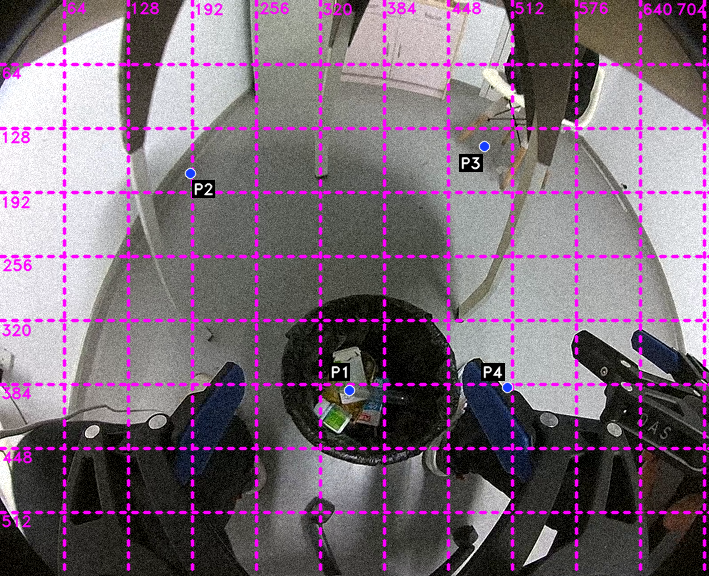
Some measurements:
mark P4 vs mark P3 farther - Mark P3
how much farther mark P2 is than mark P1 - 377 millimetres
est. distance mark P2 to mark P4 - 1341 millimetres
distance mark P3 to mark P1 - 1366 millimetres
